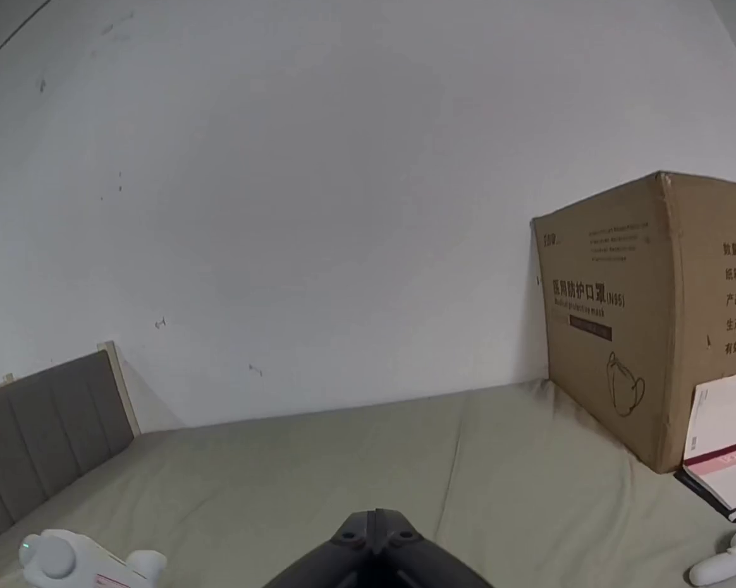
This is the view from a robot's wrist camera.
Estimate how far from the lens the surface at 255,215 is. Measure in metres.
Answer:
about 1.087 m
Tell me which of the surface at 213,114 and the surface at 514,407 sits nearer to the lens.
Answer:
the surface at 514,407
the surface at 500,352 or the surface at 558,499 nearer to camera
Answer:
the surface at 558,499
